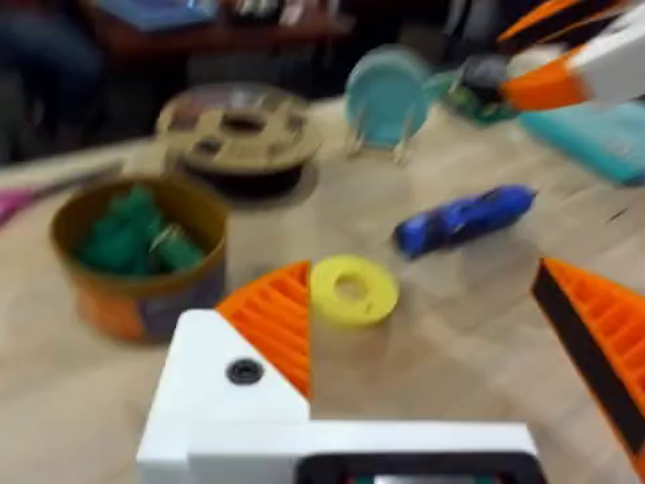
The camera sees the bucket at x=136, y=303 at a depth of 0.365 m.
Between the spot at x=192, y=98 and the green vegetable at x=129, y=229, the object deeper in the scene is the spot at x=192, y=98.
Seen from the camera, the spot at x=297, y=88 lies at a depth of 2.498 m.
The camera is separated from the spot at x=38, y=344 by 0.402 m.
In camera coordinates, the spot at x=445, y=38 has a depth of 2.924 m.
